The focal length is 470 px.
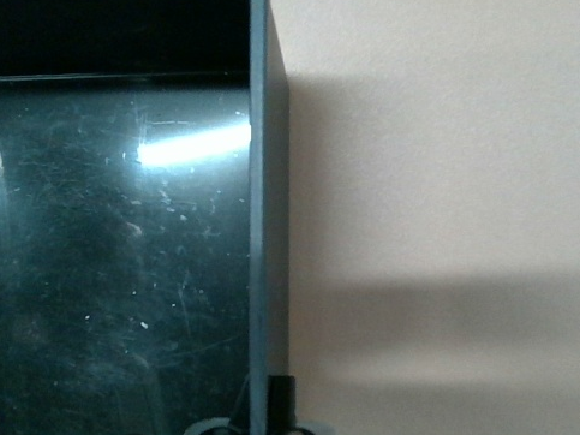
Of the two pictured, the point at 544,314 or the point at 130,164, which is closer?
the point at 544,314

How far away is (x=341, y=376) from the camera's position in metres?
0.216

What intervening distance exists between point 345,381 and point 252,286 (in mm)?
126

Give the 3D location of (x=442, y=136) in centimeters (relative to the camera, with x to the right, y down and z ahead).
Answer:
(6.9, -3.7, 21.1)

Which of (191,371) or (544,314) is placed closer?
(544,314)

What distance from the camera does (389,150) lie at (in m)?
0.214

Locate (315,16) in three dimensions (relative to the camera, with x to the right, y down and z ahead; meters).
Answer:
(0.012, -0.094, 0.219)

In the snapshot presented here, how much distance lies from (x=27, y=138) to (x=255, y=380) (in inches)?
7.38

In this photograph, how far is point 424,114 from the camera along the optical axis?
0.695ft

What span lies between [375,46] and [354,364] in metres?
0.148

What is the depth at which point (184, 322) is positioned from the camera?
225mm

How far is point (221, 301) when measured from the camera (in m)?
0.222

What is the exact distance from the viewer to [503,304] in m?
0.206

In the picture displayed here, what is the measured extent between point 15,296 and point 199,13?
6.75 inches

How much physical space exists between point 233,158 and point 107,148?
6.2 centimetres

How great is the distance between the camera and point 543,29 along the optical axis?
20.5 cm

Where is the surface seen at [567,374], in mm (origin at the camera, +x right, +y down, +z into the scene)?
(125, 71, 202)

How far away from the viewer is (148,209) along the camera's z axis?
226 millimetres

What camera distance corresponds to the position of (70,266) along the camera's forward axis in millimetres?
232

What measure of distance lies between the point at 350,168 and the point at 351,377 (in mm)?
98
